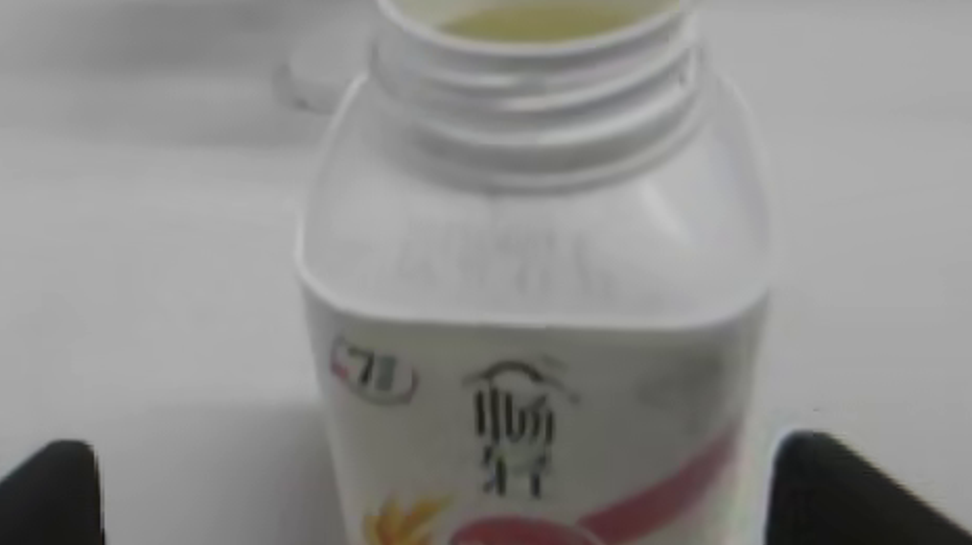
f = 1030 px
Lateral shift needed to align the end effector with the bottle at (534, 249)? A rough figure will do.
Right 10 mm

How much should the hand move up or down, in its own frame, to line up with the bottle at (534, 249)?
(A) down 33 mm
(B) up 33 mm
(B) up 33 mm

